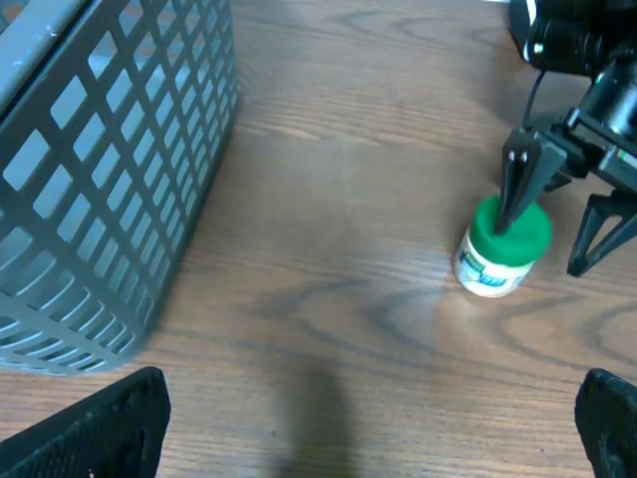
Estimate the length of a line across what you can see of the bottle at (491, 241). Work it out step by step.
True size ≈ 5.9 cm
Opposite edges: (468, 230), (533, 262)
Apparent size = √((533 - 468)² + (262 - 230)²) = 72 px
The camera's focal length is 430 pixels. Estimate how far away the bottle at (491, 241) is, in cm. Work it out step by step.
Distance = focal length × true size / apparent size = 430 × 5.9 / 72 = 35.2 cm
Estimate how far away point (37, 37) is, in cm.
15.7
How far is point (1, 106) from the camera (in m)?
0.143
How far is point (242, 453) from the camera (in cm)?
33.8
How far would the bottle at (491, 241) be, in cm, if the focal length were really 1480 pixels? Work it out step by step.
Distance = focal length × true size / apparent size = 1480 × 5.9 / 72 = 121.3 cm
